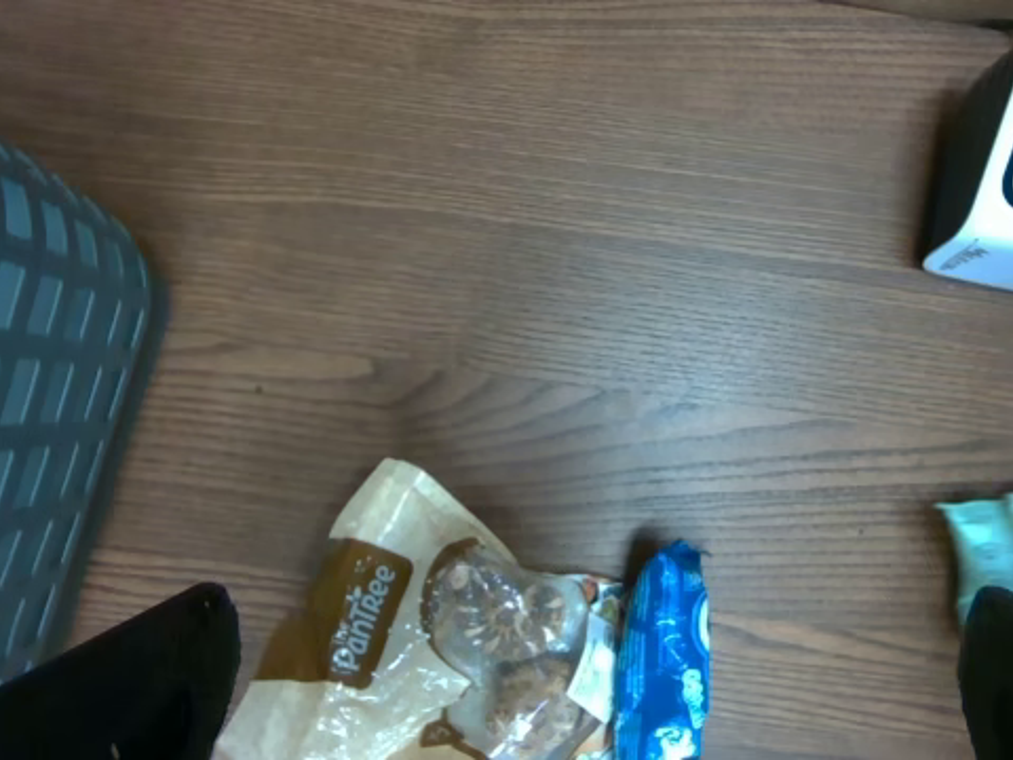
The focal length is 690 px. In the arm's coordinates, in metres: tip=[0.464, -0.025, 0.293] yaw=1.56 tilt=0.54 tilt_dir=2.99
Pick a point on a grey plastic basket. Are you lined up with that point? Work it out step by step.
Grey plastic basket: pixel (34, 294)
Where the gripper would land: (544, 480)
Gap right in the image ≈ -0.206 m
Gap up in the image ≈ 0.080 m
Image right, in the arm's axes = (cos(yaw), sin(yaw)) = (cos(1.56), sin(1.56)) = (0.011, 1.000)
Image up, in the arm's axes = (-sin(yaw), cos(yaw)) = (-1.000, 0.011)
Move = gap right × image right + gap up × image up = -0.206 × (0.011, 1.000) + 0.080 × (-1.000, 0.011) = (-0.082, -0.205) m
Goal = tip + move = (0.464, -0.025) + (-0.082, -0.205) = (0.382, -0.230) m
Length of the move = √((-0.082)² + (-0.205)²) = 0.221 m
Lined up (within 0.02 m)? 0.221 ≥ 0.02, so no
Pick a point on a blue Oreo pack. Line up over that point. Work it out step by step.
Blue Oreo pack: pixel (663, 651)
Where the gripper would land: (544, 480)
Gap right in the image ≈ 0.062 m
Gap up in the image ≈ -0.083 m
Image right, in the arm's axes = (cos(yaw), sin(yaw)) = (cos(1.56), sin(1.56)) = (0.011, 1.000)
Image up, in the arm's axes = (-sin(yaw), cos(yaw)) = (-1.000, 0.011)
Move = gap right × image right + gap up × image up = 0.062 × (0.011, 1.000) + (-0.083) × (-1.000, 0.011) = (0.084, 0.061) m
Goal = tip + move = (0.464, -0.025) + (0.084, 0.061) = (0.548, 0.036) m
Length of the move = √(0.084² + 0.061²) = 0.104 m
Already lined up (within 0.02 m)? 0.104 ≥ 0.02, so no
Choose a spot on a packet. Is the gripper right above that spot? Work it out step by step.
Packet: pixel (440, 661)
Where the gripper would land: (544, 480)
Gap right in the image ≈ -0.052 m
Gap up in the image ≈ -0.090 m
Image right, in the arm's axes = (cos(yaw), sin(yaw)) = (cos(1.56), sin(1.56)) = (0.011, 1.000)
Image up, in the arm's axes = (-sin(yaw), cos(yaw)) = (-1.000, 0.011)
Move = gap right × image right + gap up × image up = -0.052 × (0.011, 1.000) + (-0.090) × (-1.000, 0.011) = (0.089, -0.053) m
Goal = tip + move = (0.464, -0.025) + (0.089, -0.053) = (0.553, -0.078) m
Length of the move = √(0.089² + (-0.053)²) = 0.104 m
Lined up (within 0.02 m)? 0.104 ≥ 0.02, so no
